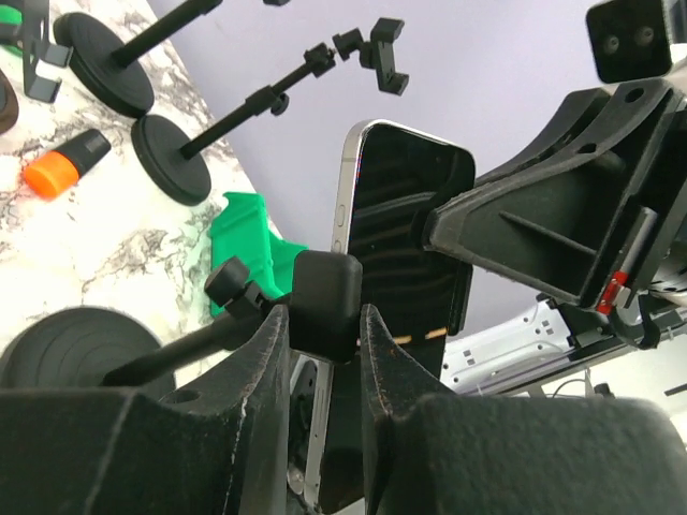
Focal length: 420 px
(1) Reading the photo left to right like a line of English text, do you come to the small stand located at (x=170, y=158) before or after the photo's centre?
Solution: before
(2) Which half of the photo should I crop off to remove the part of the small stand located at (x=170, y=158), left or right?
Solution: left
